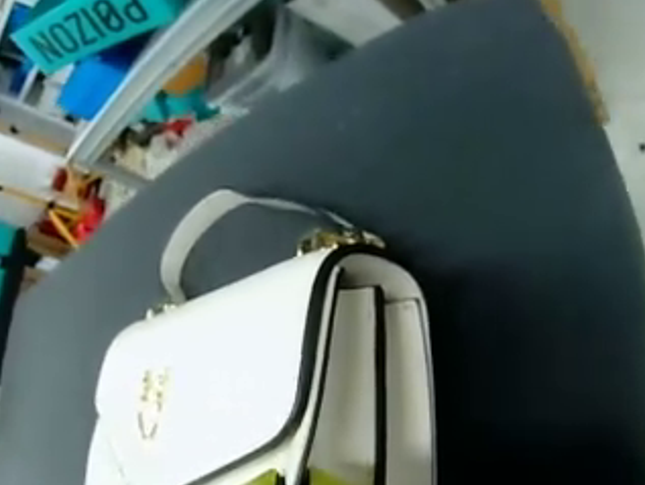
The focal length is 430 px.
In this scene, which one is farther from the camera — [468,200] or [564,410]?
[468,200]

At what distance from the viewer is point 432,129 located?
0.206 metres

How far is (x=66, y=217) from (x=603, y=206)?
3.859m

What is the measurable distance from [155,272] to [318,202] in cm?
18.2

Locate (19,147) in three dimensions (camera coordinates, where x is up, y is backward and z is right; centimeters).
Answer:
(91.8, -297.6, -254.2)

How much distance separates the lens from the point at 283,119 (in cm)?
29.8

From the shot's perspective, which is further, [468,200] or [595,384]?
[468,200]

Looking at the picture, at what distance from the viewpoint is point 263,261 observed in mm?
254

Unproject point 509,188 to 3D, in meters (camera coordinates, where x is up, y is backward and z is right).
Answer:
(0.024, -0.166, 0.077)

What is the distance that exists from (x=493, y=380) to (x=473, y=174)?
0.288 feet

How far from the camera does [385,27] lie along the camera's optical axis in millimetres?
1059

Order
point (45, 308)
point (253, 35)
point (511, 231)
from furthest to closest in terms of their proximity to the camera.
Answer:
point (253, 35) → point (45, 308) → point (511, 231)

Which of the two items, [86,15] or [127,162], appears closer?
[86,15]

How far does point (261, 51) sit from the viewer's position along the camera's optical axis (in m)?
1.204

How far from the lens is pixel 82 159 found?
1.080 metres

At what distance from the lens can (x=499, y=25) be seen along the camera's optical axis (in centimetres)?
19.9

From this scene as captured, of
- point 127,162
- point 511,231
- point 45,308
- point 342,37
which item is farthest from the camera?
point 127,162

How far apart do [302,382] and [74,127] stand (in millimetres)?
4104

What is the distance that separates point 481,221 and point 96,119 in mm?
1040

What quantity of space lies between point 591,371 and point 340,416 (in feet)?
0.282

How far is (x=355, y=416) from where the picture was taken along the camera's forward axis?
0.123m

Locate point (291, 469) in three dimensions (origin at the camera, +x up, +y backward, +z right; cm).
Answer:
(-6.1, -10.4, -0.8)

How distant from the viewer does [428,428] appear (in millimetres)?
126
